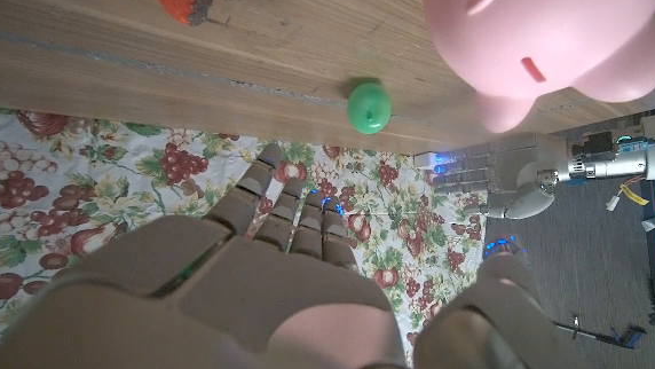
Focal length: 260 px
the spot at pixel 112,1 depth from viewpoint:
0.25 meters.
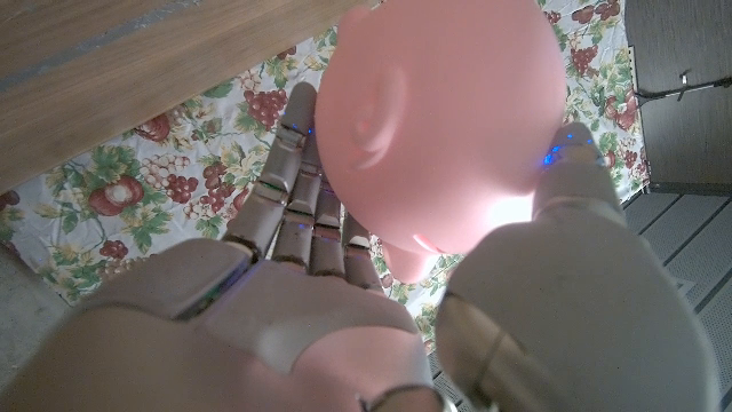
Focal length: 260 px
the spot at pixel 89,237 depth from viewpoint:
0.52 meters.
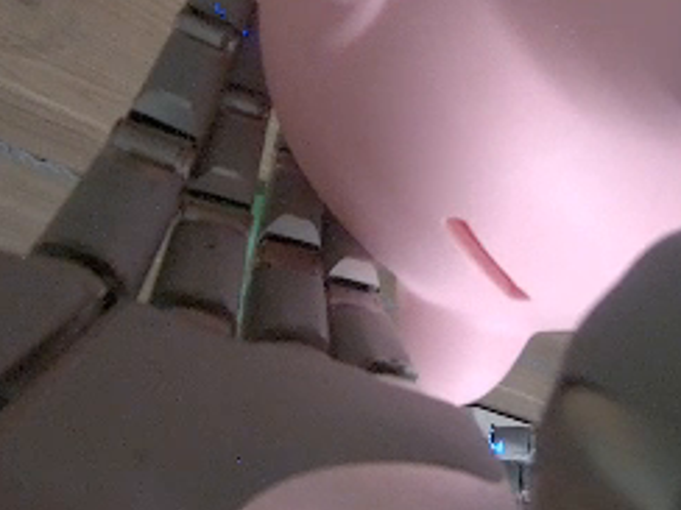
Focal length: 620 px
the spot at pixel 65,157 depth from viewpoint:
0.28 meters.
